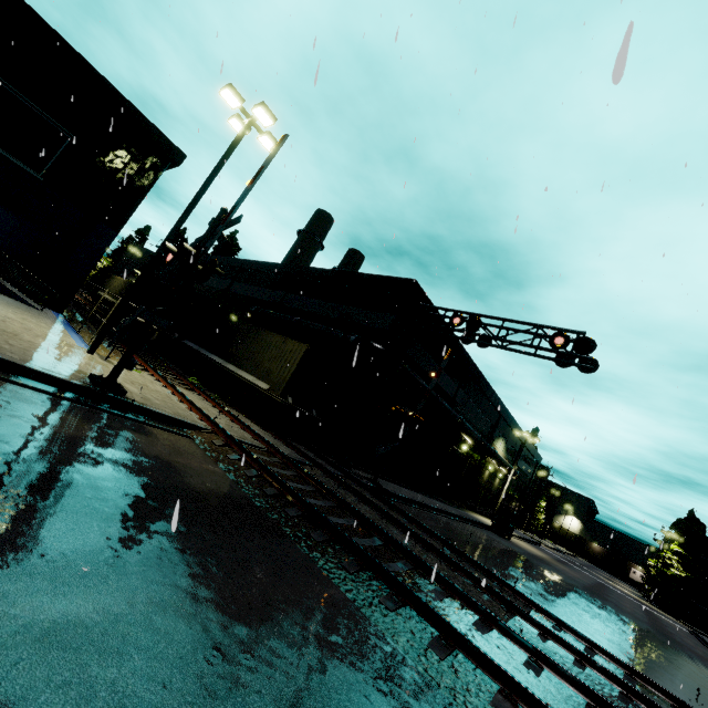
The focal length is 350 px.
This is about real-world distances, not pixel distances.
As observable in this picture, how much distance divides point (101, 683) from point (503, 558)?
19.5 metres

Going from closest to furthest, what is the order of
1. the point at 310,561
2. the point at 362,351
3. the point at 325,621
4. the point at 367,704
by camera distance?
the point at 367,704
the point at 325,621
the point at 310,561
the point at 362,351

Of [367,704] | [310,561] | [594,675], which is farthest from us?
[594,675]

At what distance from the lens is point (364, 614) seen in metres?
4.87

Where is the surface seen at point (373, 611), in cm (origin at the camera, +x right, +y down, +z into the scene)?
(27, 356, 489)

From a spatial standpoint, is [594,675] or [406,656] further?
[594,675]

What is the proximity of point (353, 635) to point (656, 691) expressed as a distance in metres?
8.61

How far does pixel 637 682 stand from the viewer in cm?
818

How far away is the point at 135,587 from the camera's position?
3176mm

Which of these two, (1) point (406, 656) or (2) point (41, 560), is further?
(1) point (406, 656)

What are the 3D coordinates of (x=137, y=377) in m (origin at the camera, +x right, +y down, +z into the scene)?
(-7.00, 0.77, 11.45)

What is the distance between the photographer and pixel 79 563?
3.11 metres

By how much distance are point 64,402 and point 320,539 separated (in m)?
5.46

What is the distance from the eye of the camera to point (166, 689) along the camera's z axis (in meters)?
2.43

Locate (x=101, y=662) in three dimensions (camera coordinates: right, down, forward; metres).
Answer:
(-1.70, 2.08, 2.38)

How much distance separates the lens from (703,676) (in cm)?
1448

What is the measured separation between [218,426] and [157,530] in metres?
5.75

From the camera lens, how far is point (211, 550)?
14.5ft

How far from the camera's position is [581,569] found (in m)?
45.1

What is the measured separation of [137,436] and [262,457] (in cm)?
371

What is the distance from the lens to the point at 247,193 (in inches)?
346

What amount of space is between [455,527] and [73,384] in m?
18.8

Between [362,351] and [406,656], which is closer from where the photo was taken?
[406,656]
